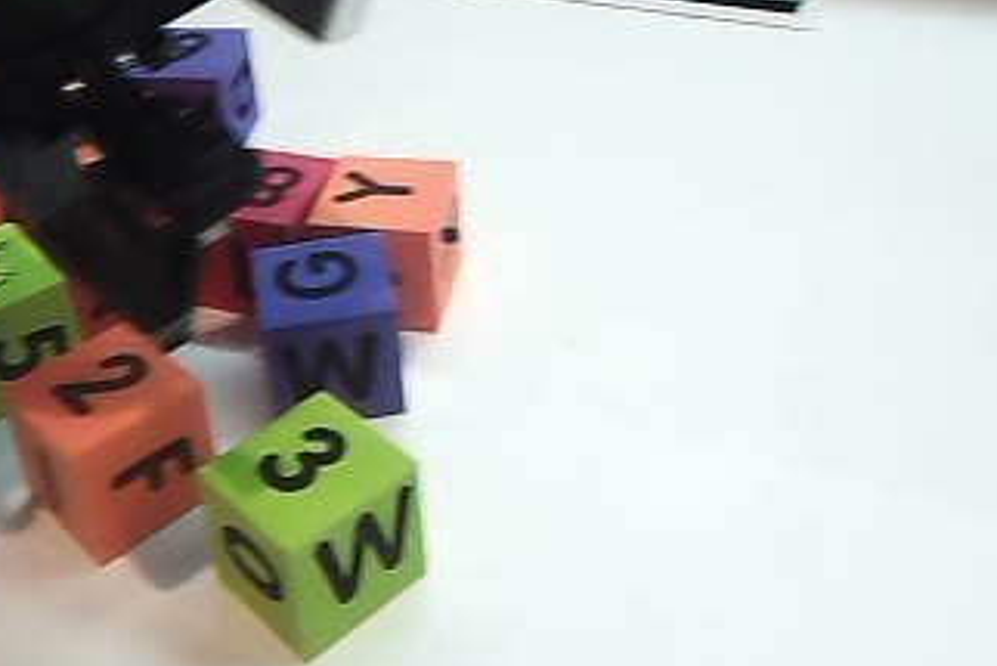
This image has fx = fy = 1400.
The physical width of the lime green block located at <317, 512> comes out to 7.2 centimeters.
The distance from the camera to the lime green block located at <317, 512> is 42.1 centimeters.
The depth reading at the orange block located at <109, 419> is 46.3 centimeters.
